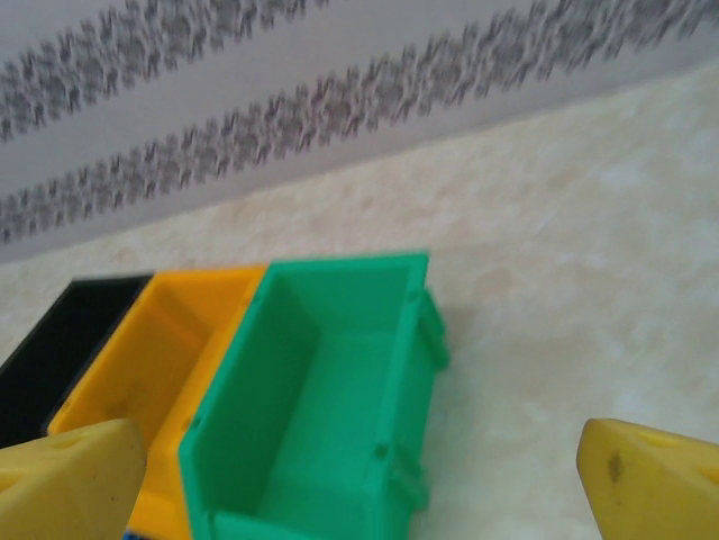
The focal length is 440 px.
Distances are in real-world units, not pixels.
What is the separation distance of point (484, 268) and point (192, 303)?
246mm

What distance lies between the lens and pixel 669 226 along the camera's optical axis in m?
0.310

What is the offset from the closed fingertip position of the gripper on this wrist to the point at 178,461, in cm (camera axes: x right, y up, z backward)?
(-10.1, -6.7, -14.8)

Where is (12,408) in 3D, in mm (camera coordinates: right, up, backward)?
(-295, -114, -372)

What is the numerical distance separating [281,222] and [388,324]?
0.758 feet

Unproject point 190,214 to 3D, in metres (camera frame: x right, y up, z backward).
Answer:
(-0.233, 0.083, -0.606)

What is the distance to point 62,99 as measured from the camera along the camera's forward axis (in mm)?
505

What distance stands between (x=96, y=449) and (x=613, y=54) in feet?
1.636

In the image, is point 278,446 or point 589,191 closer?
point 278,446

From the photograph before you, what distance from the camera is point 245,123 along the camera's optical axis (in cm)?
50.4

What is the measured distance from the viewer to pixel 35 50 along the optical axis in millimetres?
464

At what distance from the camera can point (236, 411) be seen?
26.7 centimetres

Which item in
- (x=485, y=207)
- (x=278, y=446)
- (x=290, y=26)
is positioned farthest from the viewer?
(x=290, y=26)

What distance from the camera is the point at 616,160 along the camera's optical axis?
37.1 cm

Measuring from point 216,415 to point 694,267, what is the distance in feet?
1.026

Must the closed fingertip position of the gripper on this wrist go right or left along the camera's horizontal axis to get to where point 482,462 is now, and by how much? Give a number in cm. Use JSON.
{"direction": "right", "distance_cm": 7.0}

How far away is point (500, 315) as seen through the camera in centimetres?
31.5

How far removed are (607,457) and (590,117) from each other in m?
0.424

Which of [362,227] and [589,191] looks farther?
[362,227]

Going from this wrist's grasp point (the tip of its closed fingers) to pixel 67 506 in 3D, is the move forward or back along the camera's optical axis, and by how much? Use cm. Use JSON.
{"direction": "back", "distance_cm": 2.3}

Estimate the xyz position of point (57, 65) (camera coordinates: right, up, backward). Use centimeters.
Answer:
(-32.8, 22.7, -47.5)

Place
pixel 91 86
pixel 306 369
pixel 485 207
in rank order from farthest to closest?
pixel 91 86
pixel 485 207
pixel 306 369

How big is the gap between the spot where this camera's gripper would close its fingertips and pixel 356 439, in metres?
0.210

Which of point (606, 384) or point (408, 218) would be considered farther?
point (408, 218)

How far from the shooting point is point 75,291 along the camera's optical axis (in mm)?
422

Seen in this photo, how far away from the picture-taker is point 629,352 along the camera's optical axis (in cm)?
26.4

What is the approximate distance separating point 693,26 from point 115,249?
0.709m
